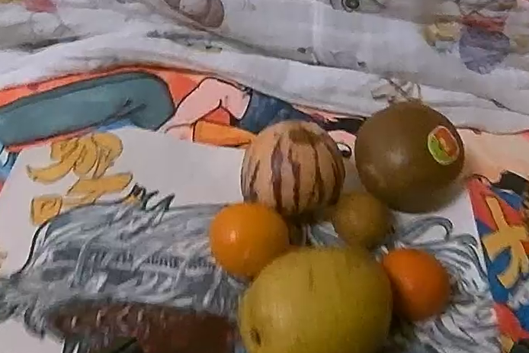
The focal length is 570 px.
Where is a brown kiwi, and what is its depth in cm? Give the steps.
Pixel: (408, 149)
Edge pixels: (360, 129), (455, 182)
Size in pixels = √((455 - 360)² + (182 - 129)²) = 109 px
Real size ≈ 5.6 cm
Distance = focal length · real size / size in pixels = 570 · 5.6 / 109 = 29.3 cm
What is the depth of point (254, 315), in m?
0.195
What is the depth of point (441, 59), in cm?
34.2
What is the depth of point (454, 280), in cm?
27.0
